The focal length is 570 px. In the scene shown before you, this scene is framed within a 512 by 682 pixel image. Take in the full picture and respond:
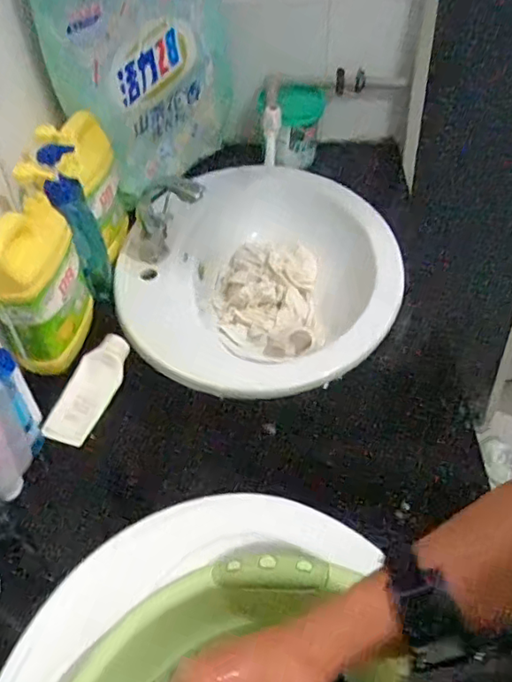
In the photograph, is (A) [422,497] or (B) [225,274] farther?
(B) [225,274]

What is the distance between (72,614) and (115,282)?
0.466 m

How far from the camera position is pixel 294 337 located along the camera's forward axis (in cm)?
88.5

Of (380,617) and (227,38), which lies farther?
(227,38)

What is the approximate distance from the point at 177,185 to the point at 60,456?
41.9 centimetres

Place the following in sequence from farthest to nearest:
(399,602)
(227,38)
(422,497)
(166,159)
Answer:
(227,38), (166,159), (422,497), (399,602)

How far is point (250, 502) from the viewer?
631 mm

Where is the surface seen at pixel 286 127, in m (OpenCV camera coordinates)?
(0.055, -0.396, 1.056)

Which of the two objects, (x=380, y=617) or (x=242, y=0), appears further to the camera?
(x=242, y=0)

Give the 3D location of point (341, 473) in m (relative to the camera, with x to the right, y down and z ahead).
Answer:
(0.105, 0.164, 0.706)

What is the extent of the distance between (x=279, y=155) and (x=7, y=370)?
27.74 inches

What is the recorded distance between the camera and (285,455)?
726 millimetres

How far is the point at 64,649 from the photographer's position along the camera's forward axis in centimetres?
58.2

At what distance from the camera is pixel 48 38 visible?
77.4cm

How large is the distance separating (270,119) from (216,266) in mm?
271

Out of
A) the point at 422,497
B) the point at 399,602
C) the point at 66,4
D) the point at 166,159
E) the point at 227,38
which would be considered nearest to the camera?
the point at 399,602

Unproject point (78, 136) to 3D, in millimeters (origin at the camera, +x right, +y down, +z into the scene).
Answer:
(-249, -286, 789)

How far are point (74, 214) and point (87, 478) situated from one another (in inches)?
14.02

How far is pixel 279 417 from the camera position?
73.9cm

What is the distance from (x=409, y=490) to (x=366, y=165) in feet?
2.531

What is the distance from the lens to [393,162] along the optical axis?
1213 mm

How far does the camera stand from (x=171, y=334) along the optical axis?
2.647 feet

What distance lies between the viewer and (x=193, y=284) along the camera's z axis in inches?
37.69
